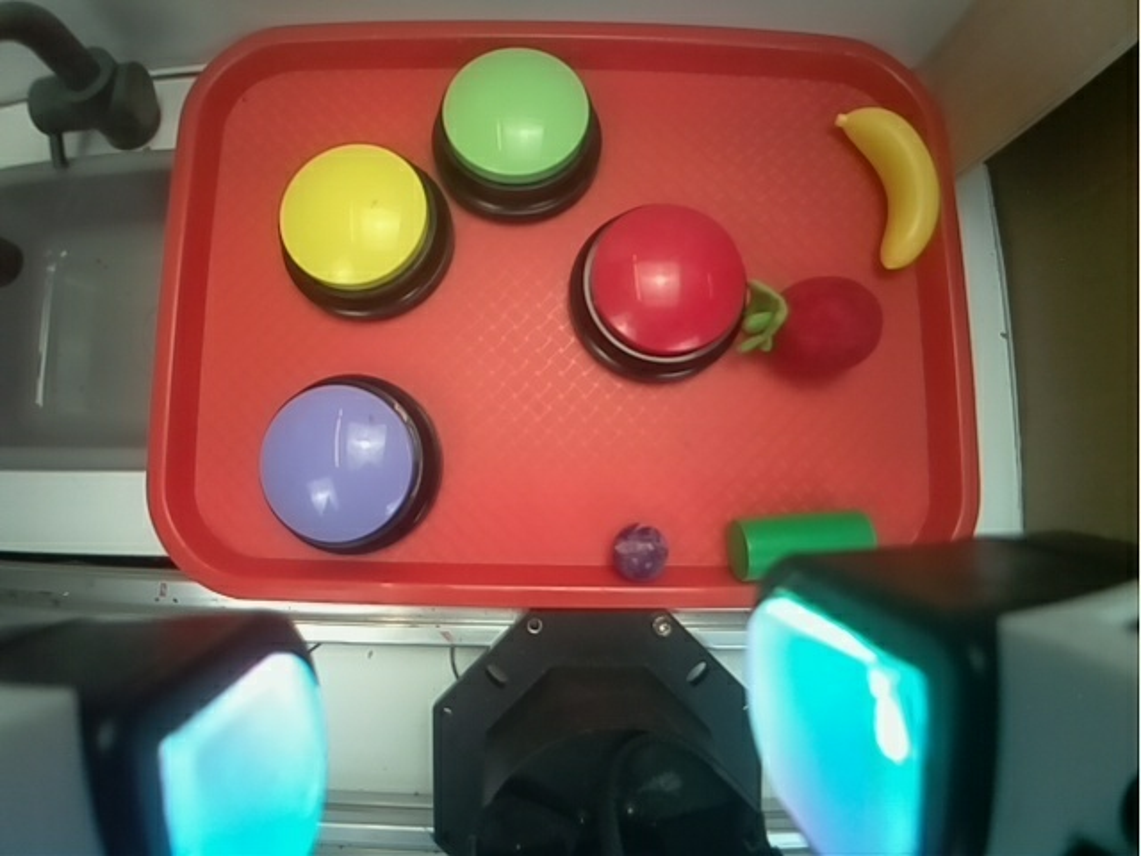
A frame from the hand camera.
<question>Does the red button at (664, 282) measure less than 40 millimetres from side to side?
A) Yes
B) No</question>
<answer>B)</answer>
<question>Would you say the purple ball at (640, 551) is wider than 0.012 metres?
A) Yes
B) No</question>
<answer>A)</answer>
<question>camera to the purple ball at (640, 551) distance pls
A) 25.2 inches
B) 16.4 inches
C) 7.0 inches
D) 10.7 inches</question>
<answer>D)</answer>
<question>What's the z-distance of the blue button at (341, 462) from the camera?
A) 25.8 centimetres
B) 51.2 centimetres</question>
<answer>A)</answer>
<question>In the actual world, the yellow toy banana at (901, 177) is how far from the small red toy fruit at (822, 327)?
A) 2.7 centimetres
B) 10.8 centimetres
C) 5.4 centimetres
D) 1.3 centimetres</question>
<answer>B)</answer>
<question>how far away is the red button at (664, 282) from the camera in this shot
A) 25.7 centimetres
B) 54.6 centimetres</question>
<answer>A)</answer>
